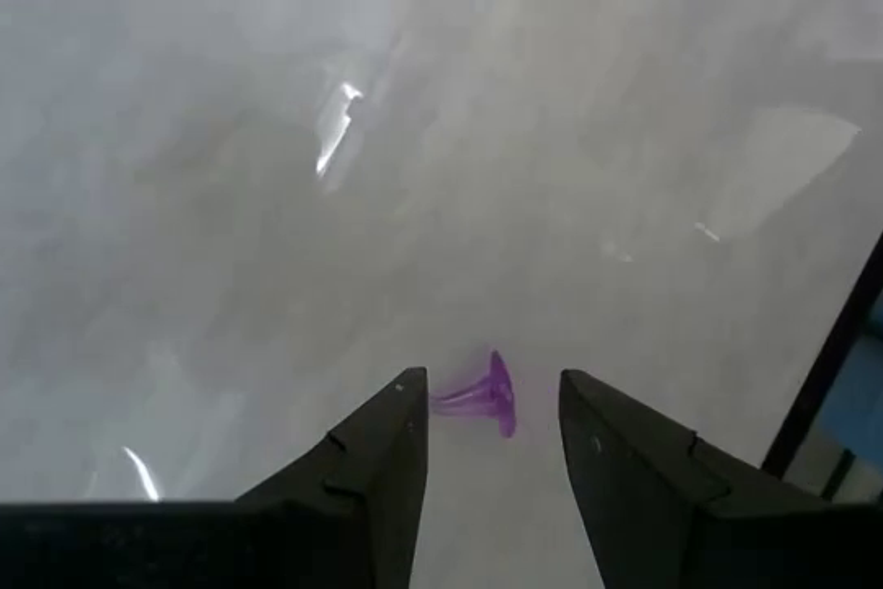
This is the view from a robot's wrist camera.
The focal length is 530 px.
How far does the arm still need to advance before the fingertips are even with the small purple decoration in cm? Roughly 3.4 centimetres
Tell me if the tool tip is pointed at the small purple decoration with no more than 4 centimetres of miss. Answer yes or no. Yes
